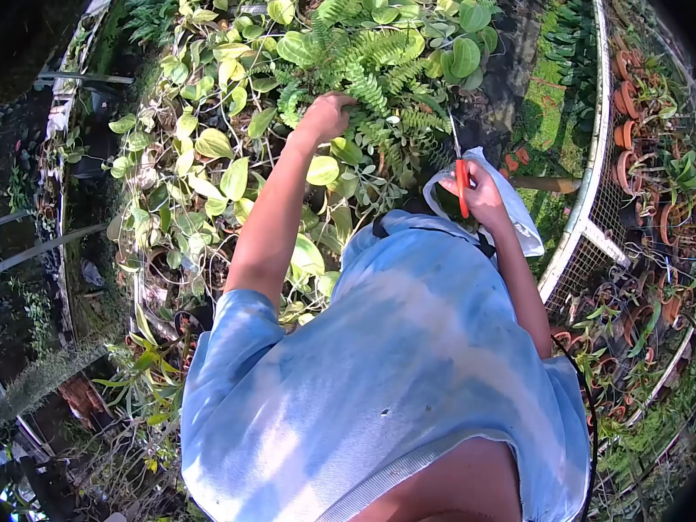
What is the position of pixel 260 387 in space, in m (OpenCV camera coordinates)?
(-0.076, 0.111, 0.208)

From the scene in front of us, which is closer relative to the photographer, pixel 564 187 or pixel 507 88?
pixel 564 187

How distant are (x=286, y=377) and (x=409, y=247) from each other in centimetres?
24.9

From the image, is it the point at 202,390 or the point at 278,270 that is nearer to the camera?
the point at 202,390

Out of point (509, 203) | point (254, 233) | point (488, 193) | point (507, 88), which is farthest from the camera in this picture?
point (507, 88)

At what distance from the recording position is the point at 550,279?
666 mm

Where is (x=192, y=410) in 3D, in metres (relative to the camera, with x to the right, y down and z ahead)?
(-0.142, 0.137, 0.186)

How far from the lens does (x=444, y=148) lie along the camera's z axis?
1.114 metres

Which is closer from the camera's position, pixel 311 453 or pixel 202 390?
pixel 311 453

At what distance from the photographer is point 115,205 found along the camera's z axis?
1711 millimetres

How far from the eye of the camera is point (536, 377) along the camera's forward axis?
20.6 centimetres

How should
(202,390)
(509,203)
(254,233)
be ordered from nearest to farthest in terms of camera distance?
(202,390) → (254,233) → (509,203)

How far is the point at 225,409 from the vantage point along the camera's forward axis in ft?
0.601

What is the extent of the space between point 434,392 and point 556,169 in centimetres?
153.5

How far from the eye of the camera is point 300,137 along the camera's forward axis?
38.7 cm

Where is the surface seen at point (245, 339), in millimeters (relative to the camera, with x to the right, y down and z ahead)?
(-105, 81, 255)

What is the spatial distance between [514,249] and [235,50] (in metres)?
0.833

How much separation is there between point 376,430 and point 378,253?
289mm

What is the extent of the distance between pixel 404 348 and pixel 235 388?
0.151 meters

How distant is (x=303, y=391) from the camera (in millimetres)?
195

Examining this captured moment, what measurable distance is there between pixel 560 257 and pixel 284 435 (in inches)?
34.05

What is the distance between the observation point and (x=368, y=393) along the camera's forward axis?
0.175 metres

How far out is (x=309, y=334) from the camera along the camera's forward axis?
0.268 metres
